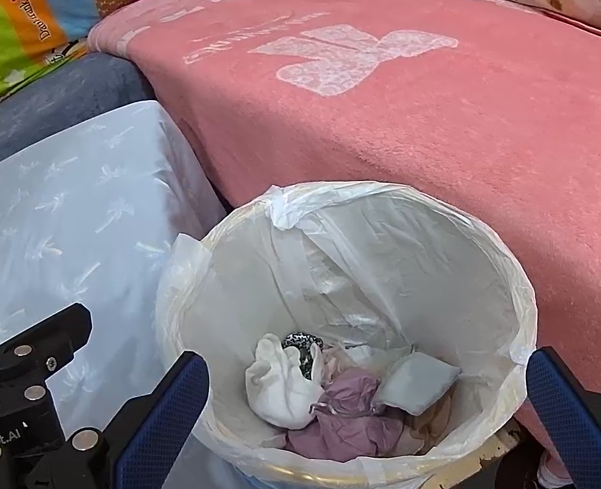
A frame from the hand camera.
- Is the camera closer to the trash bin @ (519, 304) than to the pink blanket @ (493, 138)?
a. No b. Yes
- b
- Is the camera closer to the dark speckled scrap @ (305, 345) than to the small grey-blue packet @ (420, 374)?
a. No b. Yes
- a
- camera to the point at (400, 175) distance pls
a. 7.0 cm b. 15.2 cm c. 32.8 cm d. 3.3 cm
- c
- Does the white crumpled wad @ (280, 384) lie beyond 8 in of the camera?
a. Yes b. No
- a
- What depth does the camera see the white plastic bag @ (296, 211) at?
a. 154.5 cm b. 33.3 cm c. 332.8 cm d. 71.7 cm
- b
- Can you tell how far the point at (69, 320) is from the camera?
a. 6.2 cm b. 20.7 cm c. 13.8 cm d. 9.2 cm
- c
